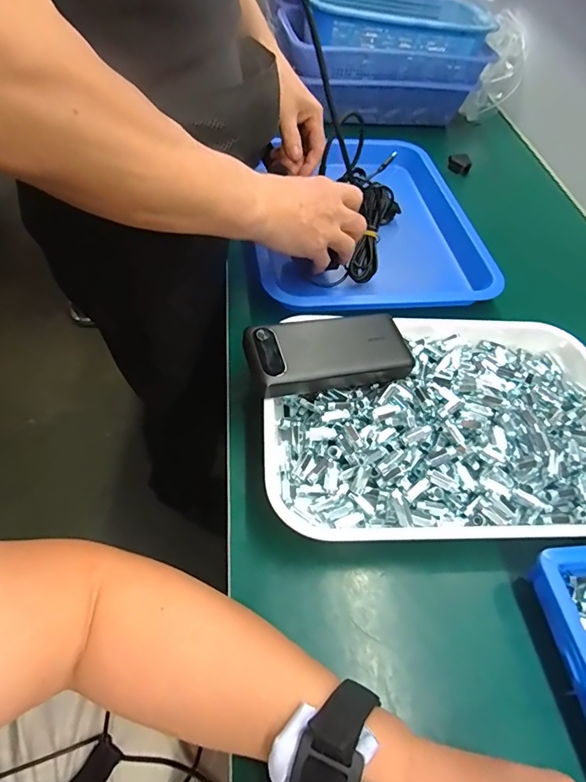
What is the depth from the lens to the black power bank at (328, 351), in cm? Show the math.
Edge pixels: (248, 366), (406, 344)
True size parallel to the image plane ~ 15.2 cm
Apparent size = sqrt((406 - 248)**2 + (366 - 344)**2) = 160 px
Focal length ~ 450 px
Distance = focal length * true size / apparent size = 450 * 15.2 / 160 = 42.8 cm
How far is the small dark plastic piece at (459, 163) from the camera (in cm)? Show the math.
Edge pixels: (447, 164), (471, 164)
True size parallel to the image plane ~ 4.2 cm
Apparent size = 471 - 447 = 24 px
Distance = focal length * true size / apparent size = 450 * 4.2 / 24 = 78.8 cm
